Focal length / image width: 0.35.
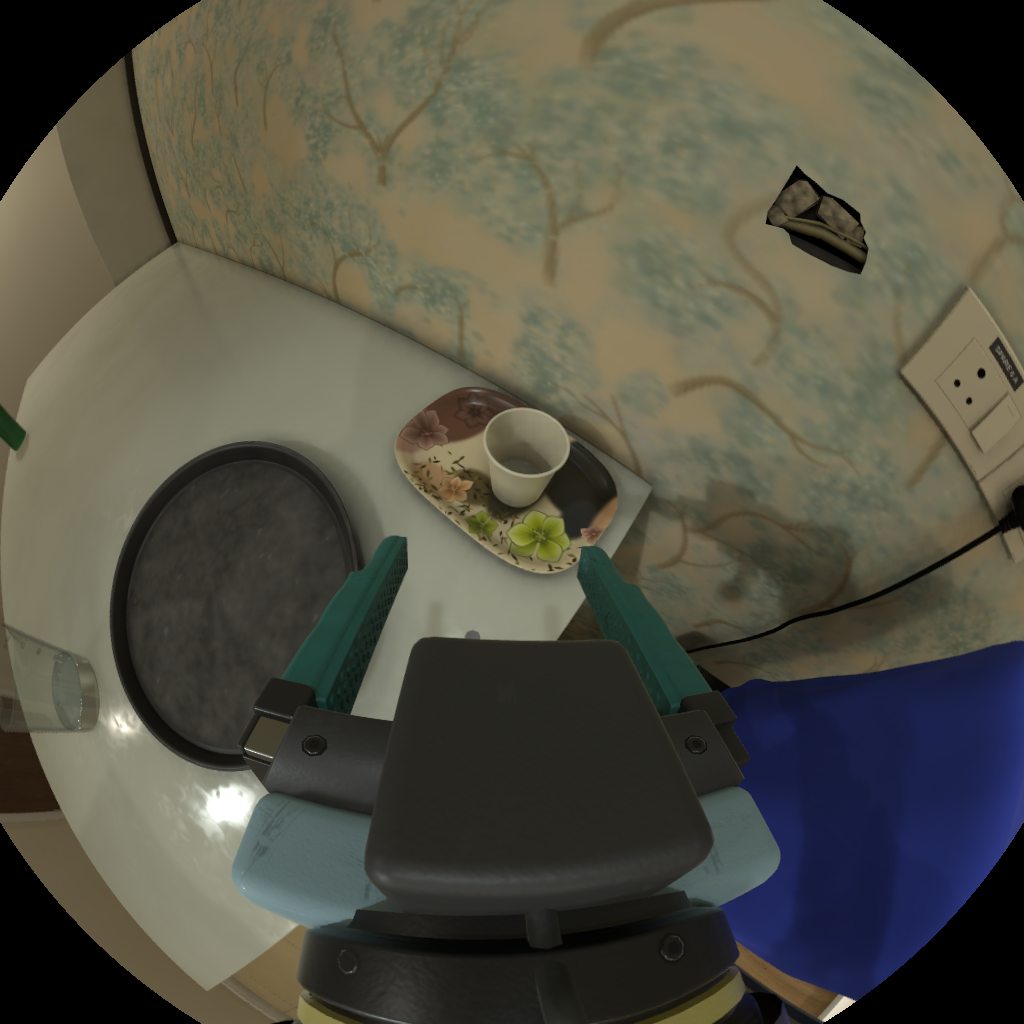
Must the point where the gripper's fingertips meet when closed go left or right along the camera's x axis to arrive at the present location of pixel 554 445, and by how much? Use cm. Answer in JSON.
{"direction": "right", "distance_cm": 4.7}

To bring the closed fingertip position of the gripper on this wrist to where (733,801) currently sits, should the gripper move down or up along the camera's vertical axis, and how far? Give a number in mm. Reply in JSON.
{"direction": "down", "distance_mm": 25}

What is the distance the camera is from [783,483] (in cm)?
26.6

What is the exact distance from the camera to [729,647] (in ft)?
1.716

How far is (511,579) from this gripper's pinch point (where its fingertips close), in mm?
162

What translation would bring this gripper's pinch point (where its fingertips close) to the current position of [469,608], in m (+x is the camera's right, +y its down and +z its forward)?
(-0.029, 0.063, 0.141)

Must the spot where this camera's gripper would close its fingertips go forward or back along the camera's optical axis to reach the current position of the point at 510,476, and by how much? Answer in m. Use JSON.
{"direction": "forward", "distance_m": 0.127}

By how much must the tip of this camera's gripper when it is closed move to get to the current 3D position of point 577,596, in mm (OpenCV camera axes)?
(69, 57, 156)

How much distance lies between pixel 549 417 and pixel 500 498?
0.091 metres

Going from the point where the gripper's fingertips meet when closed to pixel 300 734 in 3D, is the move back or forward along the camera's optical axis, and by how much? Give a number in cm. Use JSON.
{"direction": "back", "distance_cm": 12.1}

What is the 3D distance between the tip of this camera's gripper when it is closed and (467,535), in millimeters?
175

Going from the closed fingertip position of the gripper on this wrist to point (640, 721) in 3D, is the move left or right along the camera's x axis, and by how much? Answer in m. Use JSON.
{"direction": "right", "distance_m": 0.023}

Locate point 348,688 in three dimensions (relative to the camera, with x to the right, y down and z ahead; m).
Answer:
(-0.043, 0.046, 0.080)

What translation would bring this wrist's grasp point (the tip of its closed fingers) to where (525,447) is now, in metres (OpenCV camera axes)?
(0.022, -0.086, 0.188)

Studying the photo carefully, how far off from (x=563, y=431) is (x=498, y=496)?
9.0cm

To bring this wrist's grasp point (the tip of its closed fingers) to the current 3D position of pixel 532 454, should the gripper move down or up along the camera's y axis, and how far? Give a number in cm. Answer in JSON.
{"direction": "up", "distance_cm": 7.9}

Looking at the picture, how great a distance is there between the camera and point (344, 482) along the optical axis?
34.9cm

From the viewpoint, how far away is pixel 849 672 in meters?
0.341

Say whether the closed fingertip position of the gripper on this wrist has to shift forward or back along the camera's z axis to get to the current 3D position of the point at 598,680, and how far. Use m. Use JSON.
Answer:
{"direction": "back", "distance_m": 0.126}

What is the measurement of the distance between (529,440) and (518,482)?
0.065 meters
